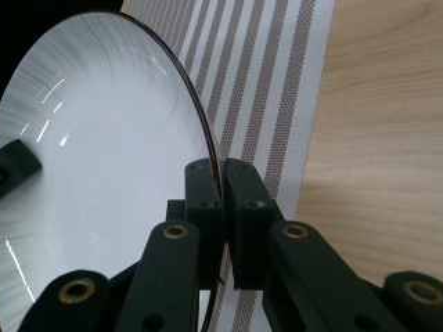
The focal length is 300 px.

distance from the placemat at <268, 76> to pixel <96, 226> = 156 millimeters.
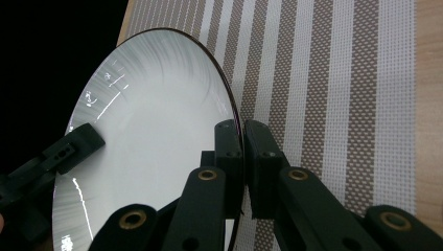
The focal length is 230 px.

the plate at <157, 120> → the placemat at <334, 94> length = 121 millimeters.
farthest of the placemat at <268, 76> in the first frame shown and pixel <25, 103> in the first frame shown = The placemat at <268, 76> in the first frame shown.
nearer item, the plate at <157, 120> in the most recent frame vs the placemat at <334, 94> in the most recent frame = The placemat.
